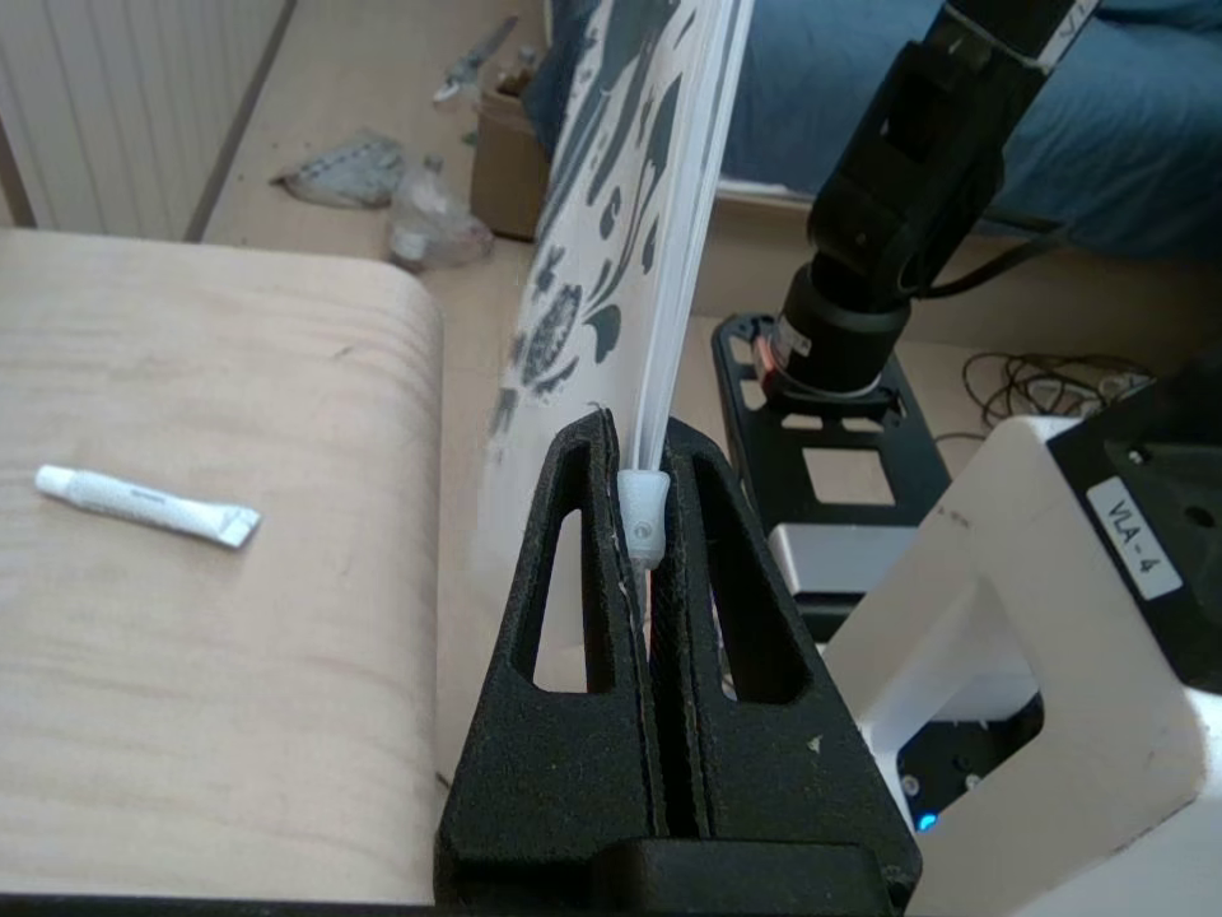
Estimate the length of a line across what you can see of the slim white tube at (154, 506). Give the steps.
Actual span ≈ 7.7 cm
Endpoints: (35, 477), (255, 532)
Span in pixels = √((255 - 35)² + (532 - 477)²) = 227 px
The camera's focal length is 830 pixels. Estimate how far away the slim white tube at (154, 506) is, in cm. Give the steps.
Depth = focal length · actual span / span in pixels = 830 · 7.7 / 227 = 28.2 cm
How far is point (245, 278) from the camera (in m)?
0.377
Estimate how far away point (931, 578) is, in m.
0.345
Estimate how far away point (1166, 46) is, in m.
1.347
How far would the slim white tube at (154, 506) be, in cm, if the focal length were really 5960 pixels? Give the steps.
Depth = focal length · actual span / span in pixels = 5960 · 7.7 / 227 = 202.2 cm
